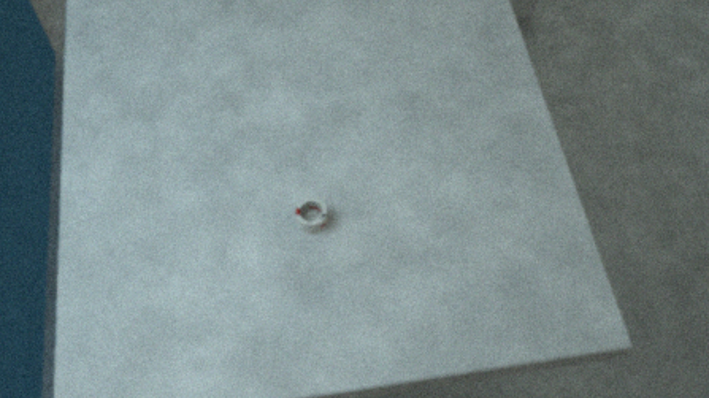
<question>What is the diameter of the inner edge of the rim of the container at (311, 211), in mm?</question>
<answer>23</answer>
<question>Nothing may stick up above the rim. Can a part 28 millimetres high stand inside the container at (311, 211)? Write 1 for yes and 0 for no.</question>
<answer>0</answer>
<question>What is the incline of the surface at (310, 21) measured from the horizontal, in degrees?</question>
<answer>0</answer>
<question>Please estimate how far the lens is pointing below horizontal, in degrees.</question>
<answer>60</answer>
